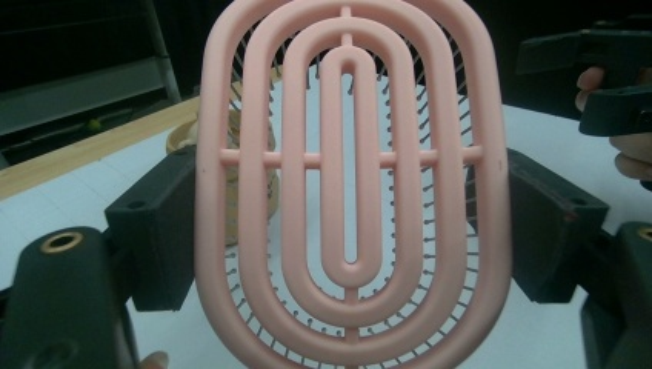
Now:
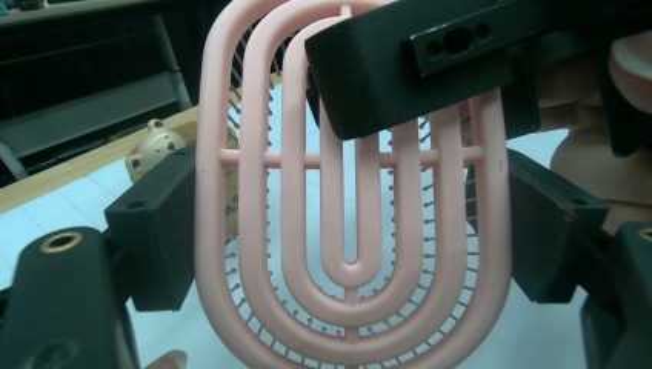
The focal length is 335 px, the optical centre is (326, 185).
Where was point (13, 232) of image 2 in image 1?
[30, 214]
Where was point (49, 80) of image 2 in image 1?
[28, 58]
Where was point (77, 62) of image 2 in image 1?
[59, 41]
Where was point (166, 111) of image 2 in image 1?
[152, 97]
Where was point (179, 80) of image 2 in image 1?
[167, 67]
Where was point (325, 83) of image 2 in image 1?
moved
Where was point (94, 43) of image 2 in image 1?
[79, 22]
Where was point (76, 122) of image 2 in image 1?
[56, 103]
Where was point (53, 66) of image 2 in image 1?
[32, 44]
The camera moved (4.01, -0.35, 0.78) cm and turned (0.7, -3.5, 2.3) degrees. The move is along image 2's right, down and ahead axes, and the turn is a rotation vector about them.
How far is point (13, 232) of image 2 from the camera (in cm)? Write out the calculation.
Match in image 1: (30, 214)
Lens distortion: small
With the camera's turn undone = (30, 214) rotated by (-0.7, 3.5, -2.3) degrees = (66, 227)
Shift in x = 66 - 13 = 53 px
Pixels from centre = 66 - 326 = -260 px
Depth = (focal length · move right - pixels from centre · move ahead) / shift = (335 · 4.01 - (-260) · 0.78) / 53 = (1343.35 - (-202.8)) / 53 = 1546.15 / 53 = 29.2 cm
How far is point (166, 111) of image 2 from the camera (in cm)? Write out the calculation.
Match in image 1: (152, 97)
Lens distortion: small
With the camera's turn undone = (152, 97) rotated by (-0.7, 3.5, -2.3) degrees = (175, 110)
Shift in x = 175 - 166 = 9 px, too small to triangulate
Estimated depth ≈ 175.2 cm
